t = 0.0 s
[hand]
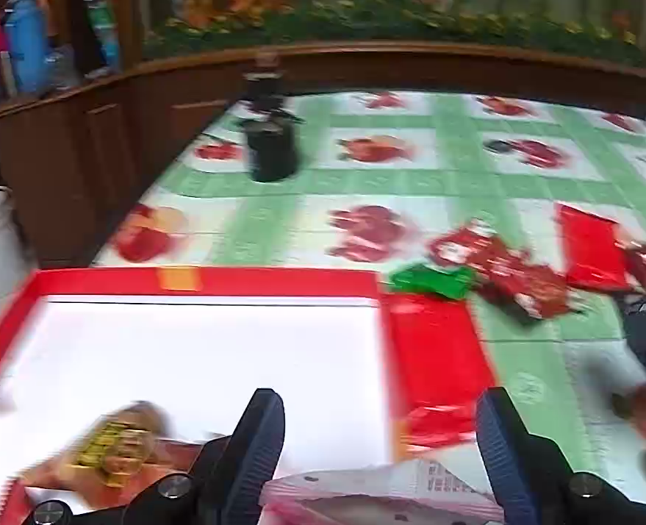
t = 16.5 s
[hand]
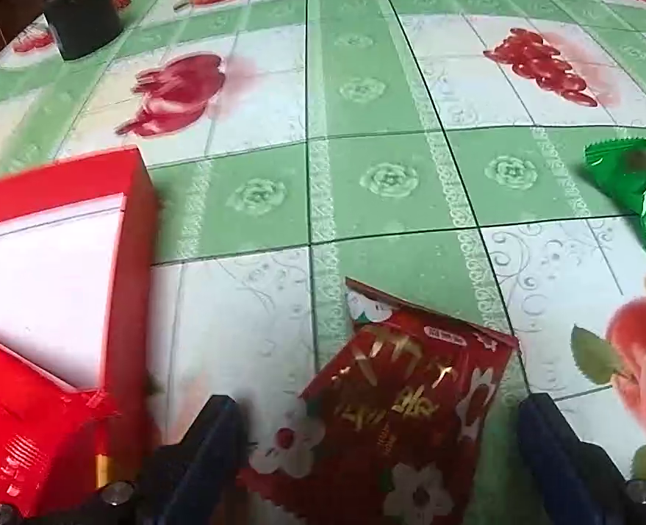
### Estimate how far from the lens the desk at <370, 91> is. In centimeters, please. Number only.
21.4

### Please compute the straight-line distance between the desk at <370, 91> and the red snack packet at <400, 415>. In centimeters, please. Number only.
16.0

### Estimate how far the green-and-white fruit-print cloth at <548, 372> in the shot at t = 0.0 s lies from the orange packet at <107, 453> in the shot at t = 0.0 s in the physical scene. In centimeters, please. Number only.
24.2

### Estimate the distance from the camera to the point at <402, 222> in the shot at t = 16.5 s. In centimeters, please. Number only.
16.0

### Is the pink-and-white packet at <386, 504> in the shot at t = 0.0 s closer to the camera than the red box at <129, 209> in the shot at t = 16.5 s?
yes

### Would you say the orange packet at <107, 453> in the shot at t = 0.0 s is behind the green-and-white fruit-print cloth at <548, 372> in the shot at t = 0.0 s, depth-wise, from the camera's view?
no

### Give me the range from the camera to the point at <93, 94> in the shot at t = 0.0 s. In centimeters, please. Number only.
129.2

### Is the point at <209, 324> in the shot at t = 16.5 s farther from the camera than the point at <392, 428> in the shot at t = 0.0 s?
no

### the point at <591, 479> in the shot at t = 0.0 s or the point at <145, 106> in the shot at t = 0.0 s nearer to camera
point at <591, 479> in the shot at t = 0.0 s

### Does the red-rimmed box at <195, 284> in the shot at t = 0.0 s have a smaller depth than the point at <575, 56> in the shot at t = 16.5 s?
no

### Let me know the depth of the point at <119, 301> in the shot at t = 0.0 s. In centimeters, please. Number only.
30.6

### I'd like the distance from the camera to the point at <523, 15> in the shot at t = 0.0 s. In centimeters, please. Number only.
120.1

